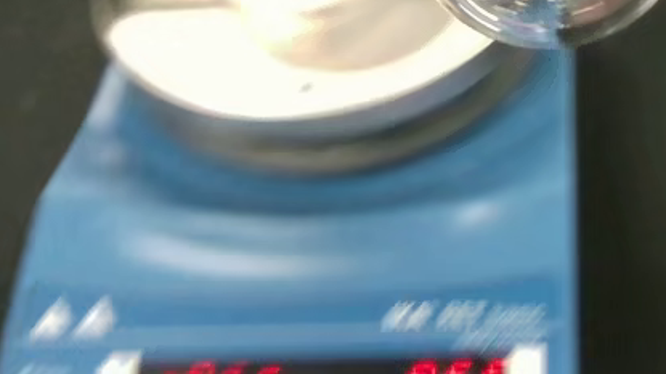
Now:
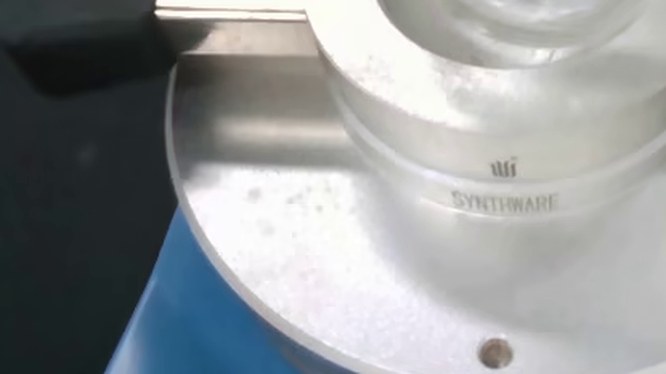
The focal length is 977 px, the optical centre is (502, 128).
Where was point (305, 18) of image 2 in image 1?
out of view
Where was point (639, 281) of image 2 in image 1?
[392, 50]
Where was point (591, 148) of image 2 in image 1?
out of view
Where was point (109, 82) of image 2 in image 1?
out of view
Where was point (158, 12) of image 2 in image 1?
out of view
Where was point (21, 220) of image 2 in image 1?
out of view
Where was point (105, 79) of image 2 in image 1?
out of view
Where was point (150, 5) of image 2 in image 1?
out of view
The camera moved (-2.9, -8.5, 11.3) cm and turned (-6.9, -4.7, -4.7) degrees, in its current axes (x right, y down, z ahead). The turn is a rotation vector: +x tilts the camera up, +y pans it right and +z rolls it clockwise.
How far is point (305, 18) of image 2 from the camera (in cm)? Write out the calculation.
In image 1: out of view, so can't triangulate
Depth ≈ 17.9 cm
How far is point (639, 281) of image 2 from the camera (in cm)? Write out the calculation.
In image 1: (392, 50)
Lens distortion: small
Corrected for the turn = (392, 50) rotated by (6.9, 4.7, 4.7) degrees = (483, -75)
Disparity in y = -75 − 281 = -356 px
Pixels from centre = -75 − 128 = -203 px
Depth = (focal length × move down − pixels from centre × move ahead) ÷ disparity = (977 × (-8.5) − (-203) × 11.3) ÷ (-356) = (-8304.5 − (-2293.9)) ÷ (-356) = -6010.6 ÷ (-356) = 16.9 cm
